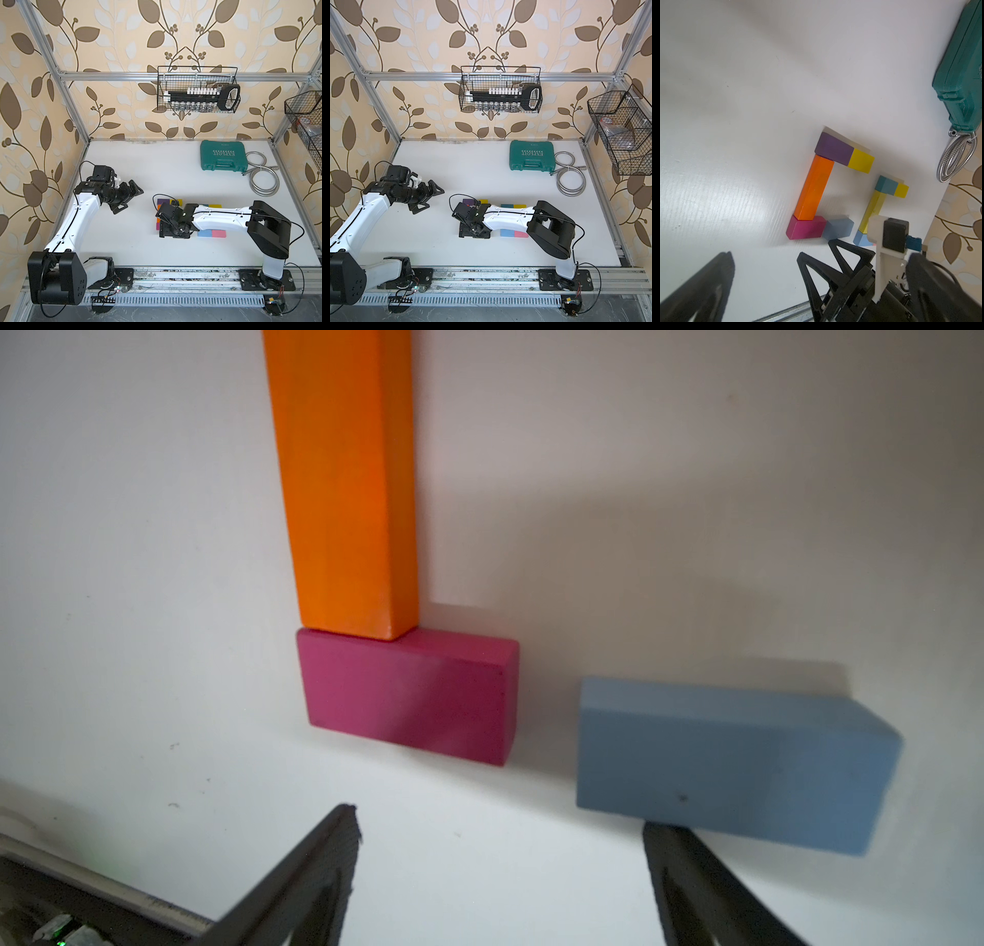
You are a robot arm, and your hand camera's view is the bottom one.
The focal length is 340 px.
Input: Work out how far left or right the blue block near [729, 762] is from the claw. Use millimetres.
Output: 51 right
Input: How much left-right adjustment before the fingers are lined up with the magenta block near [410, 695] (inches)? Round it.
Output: 1 left
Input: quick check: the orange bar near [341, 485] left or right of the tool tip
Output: left
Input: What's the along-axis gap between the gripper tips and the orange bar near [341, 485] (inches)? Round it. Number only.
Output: 1
